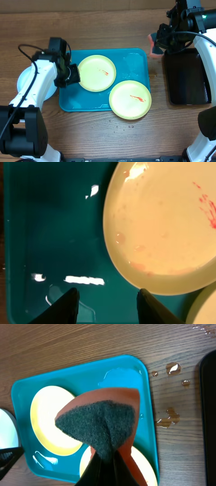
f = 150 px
Depth reading at the spot at (121, 346) in cm? Answer in a sentence.
Answer:
That's 30.1 centimeters.
Estimate, in the real 3D scene, the distance from the spot at (198, 377) to the sponge at pixel (98, 421). Measure in cm. Answer in a sentence.
Answer:
I get 24.1 centimeters.
Distance from camera: which is greater, the spot at (70, 469) or the sponge at pixel (98, 421)? Tell me briefly.
Answer:
the spot at (70, 469)
Verify: the spot at (48, 341) has smaller depth from the camera than the spot at (213, 429).
Answer:
No
Judging from the image, how far is the spot at (121, 346) from the spot at (29, 389) in cm? Tell me briefly.
Answer:
Roughly 29.6 centimeters.
How much farther away does the spot at (29, 389) sit than the spot at (198, 377) in cm? Answer in a sentence.
Answer:
The spot at (29, 389) is farther by 17.1 centimeters.
